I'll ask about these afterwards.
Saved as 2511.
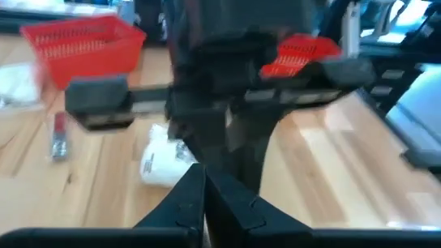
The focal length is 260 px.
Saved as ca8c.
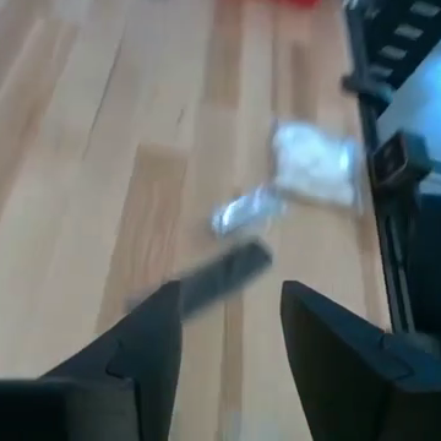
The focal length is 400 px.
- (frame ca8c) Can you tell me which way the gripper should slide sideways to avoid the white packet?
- left
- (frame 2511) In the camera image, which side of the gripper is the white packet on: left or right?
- left
